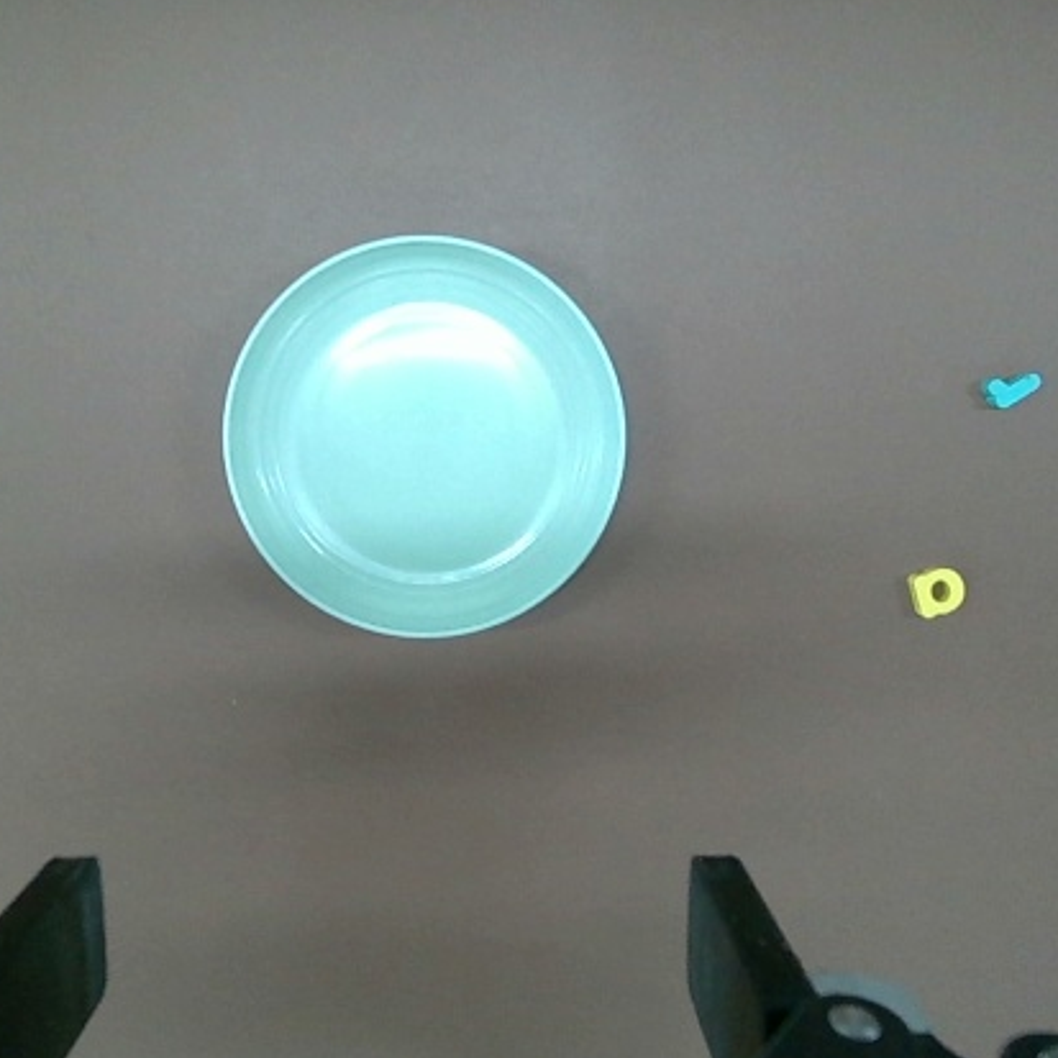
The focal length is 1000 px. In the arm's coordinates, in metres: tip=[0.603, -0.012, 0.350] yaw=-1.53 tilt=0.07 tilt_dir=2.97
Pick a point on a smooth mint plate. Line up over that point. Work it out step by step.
Smooth mint plate: pixel (429, 408)
Going straight down, the gripper lands at: (451, 518)
Gap right in the image ≈ -0.011 m
Gap up in the image ≈ 0.056 m
Image right, in the arm's axes = (cos(yaw), sin(yaw)) = (cos(-1.53), sin(-1.53)) = (0.041, -0.999)
Image up, in the arm's axes = (-sin(yaw), cos(yaw)) = (0.999, 0.041)
Move = gap right × image right + gap up × image up = -0.011 × (0.041, -0.999) + 0.056 × (0.999, 0.041) = (0.055, 0.013) m
Target = tip + move = (0.603, -0.012) + (0.055, 0.013) = (0.658, 0.001) m
Length of the move = √(0.055² + 0.013²) = 0.057 m
Already lined up (within 0.02 m)? 0.057 ≥ 0.02, so no
